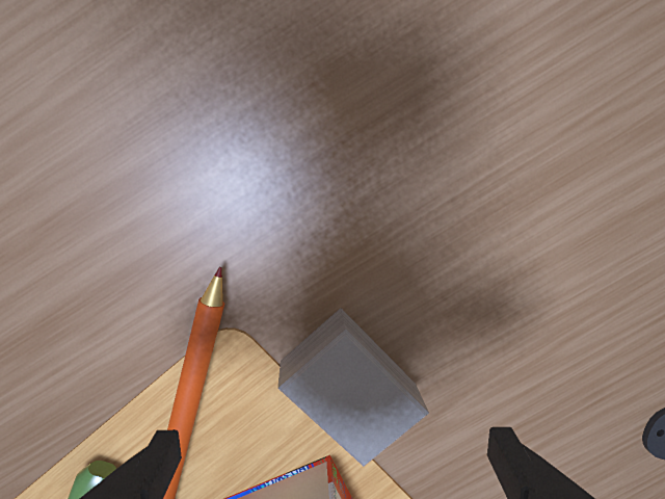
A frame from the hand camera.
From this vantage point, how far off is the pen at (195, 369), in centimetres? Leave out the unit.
17.6
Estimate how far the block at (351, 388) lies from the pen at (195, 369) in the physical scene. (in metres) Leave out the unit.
0.063
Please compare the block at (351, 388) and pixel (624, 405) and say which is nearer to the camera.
block at (351, 388)
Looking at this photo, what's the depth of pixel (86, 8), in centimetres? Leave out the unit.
15.4
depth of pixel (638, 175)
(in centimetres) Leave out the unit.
18.2
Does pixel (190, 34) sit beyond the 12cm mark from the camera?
yes
